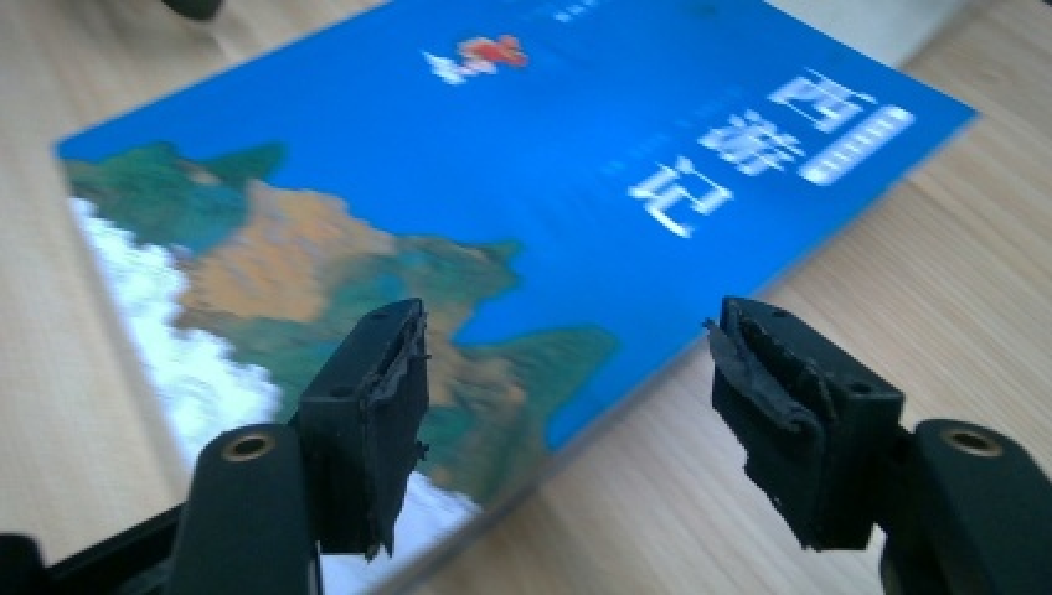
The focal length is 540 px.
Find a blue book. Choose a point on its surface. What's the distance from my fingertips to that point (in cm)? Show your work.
Where the fingertips would meet: pixel (567, 328), depth ≈ 11.2 cm
Blue book: pixel (564, 167), depth ≈ 16.9 cm
Forward = object depth − fingertip depth = 16.9 − 11.2 = 5.7 cm
Right of the fingertips ≈ 0.3 cm
Down from the fingertips ≈ -4.7 cm
Total distance = √(forward² + right² + down²) = √(5.7² + 0.3² + (-4.7)²) = 7.4 cm
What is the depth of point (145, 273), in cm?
14.6
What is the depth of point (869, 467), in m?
0.068
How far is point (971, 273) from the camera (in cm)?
19.6
